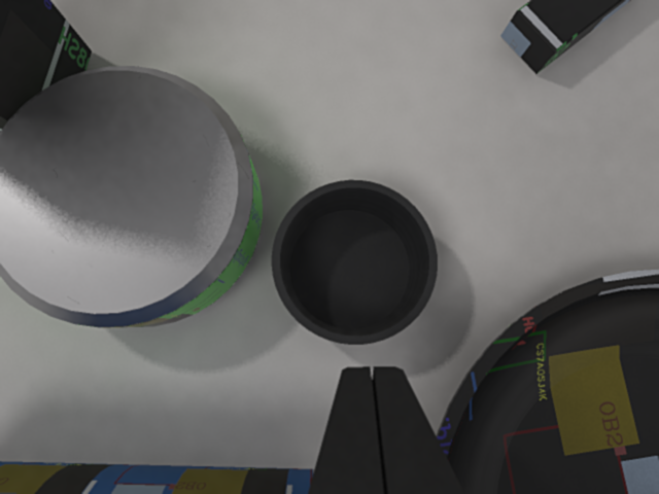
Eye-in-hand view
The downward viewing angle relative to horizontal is 80 degrees.
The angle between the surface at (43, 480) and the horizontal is 79 degrees.
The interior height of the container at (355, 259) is 22 millimeters.
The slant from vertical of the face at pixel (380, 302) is 90 degrees.
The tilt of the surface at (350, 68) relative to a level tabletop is 0 degrees.
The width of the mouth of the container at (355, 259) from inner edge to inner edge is 49 millimeters.
